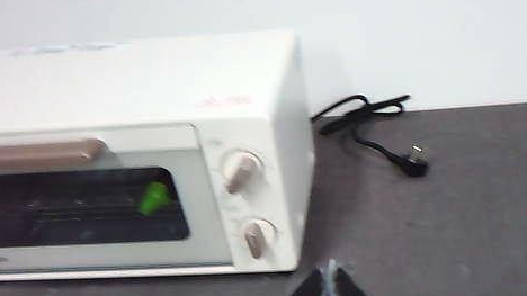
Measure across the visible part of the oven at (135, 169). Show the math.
True size: about 25.6 cm
Opposite edges: (131, 42), (140, 275)
Size in the image = sqrt((140 - 131)^2 + (275 - 42)^2) = 233 px
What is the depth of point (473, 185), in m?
0.64
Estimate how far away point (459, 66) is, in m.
0.77
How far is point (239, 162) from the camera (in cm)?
42.6
